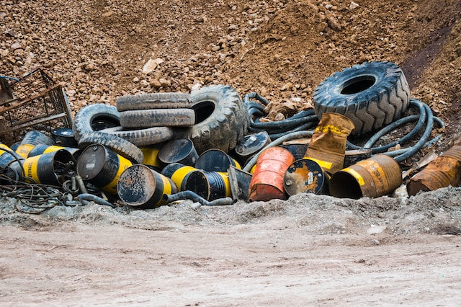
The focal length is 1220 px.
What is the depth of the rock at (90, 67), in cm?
2712.5
